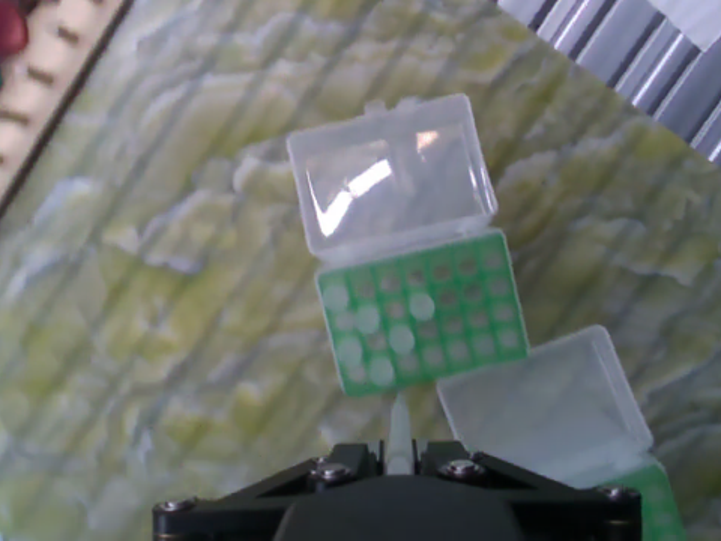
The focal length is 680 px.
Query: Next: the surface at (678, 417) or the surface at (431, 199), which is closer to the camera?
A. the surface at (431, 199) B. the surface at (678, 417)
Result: A. the surface at (431, 199)
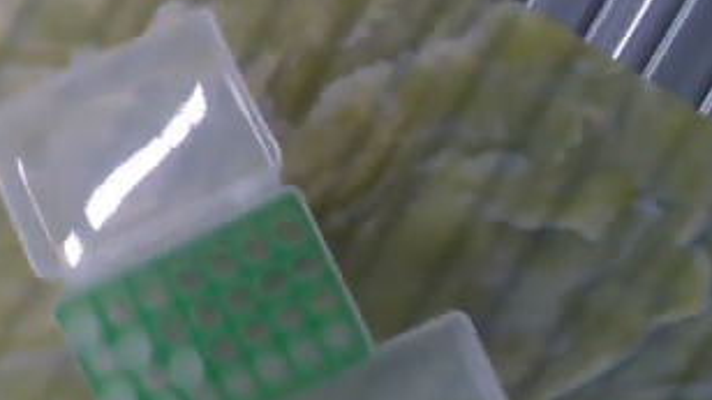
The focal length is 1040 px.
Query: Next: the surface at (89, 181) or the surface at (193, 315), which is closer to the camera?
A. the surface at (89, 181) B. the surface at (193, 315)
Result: B. the surface at (193, 315)
